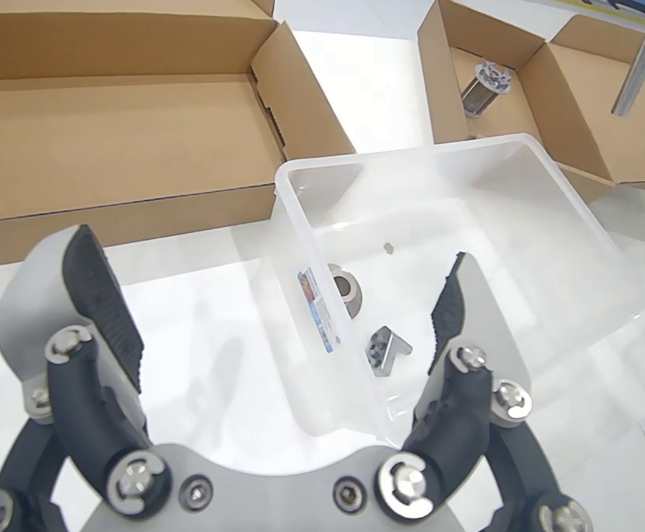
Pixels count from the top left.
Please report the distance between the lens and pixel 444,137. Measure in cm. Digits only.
47.5
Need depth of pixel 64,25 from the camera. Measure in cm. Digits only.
27.6
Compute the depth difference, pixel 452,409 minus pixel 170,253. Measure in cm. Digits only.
-21.7
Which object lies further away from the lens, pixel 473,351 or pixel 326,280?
pixel 326,280
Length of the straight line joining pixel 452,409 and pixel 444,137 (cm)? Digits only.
45.5
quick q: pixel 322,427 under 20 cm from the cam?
no
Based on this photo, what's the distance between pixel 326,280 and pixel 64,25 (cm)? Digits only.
32.9
